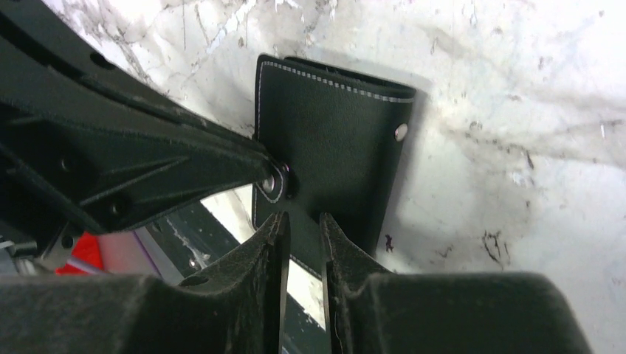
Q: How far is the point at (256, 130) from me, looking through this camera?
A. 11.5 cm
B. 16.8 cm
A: B.
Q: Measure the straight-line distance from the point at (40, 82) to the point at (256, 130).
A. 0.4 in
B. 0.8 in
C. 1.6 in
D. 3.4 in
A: D.
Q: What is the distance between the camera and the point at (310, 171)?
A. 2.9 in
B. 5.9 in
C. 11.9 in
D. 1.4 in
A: B.
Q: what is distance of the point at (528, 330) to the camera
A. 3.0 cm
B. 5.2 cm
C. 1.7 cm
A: A.
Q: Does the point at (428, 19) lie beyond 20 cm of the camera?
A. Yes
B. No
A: B.
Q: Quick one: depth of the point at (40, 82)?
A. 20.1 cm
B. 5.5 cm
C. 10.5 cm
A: C.
